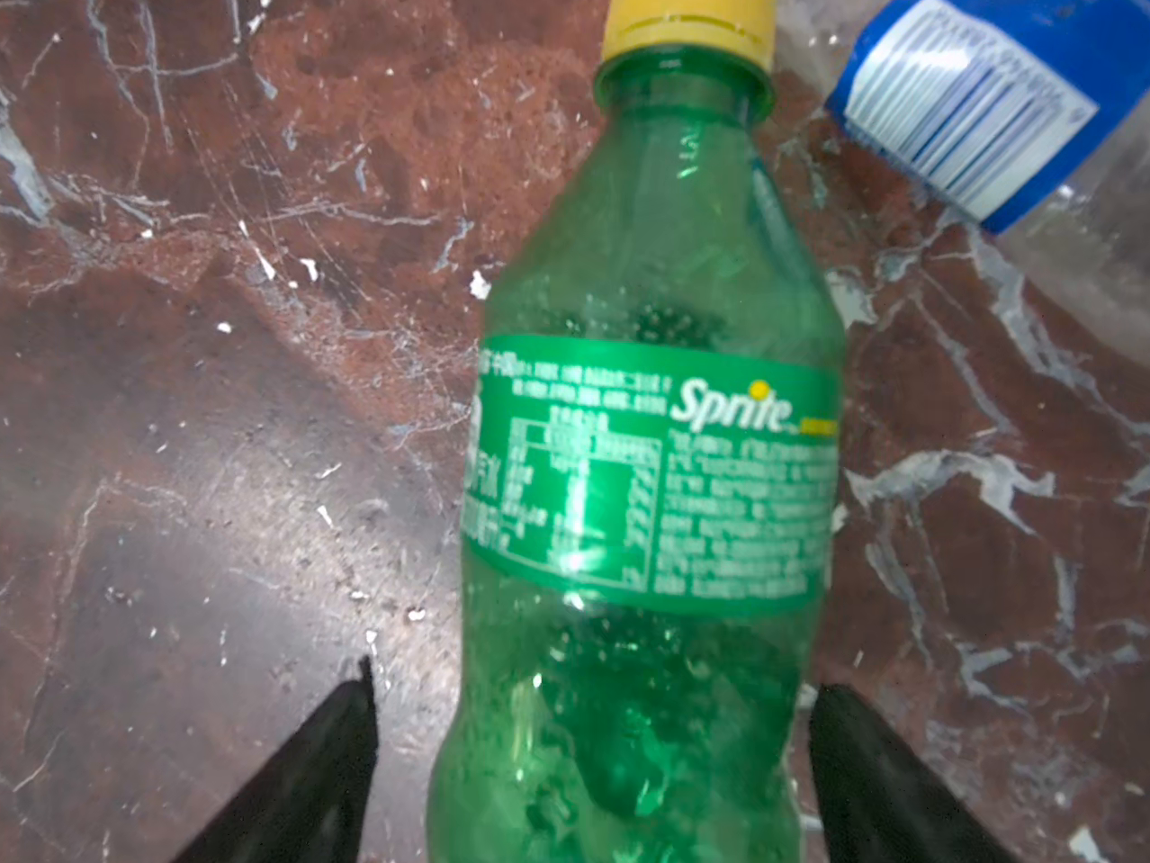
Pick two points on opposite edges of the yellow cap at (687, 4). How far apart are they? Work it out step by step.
Physical size ≈ 2.7 cm
Edges: (610, 0), (774, 10)
Apparent size = sqrt((774 - 610)^2 + (10 - 0)^2) = 164 px
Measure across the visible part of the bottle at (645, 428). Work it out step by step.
Physical size ≈ 5.2 cm
Edges: (474, 413), (835, 446)
Apparent size = sqrt((835 - 474)^2 + (446 - 413)^2) = 363 px
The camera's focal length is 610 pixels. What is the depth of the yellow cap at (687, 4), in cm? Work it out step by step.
Depth = focal length * physical size / apparent size = 610 * 2.7 / 164 = 10.0 cm
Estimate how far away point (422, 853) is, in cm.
13.9
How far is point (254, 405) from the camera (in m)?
0.15
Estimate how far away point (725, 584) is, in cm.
7.7
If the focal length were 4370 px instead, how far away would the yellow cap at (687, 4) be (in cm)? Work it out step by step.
Depth = focal length * physical size / apparent size = 4370 * 2.7 / 164 = 71.9 cm
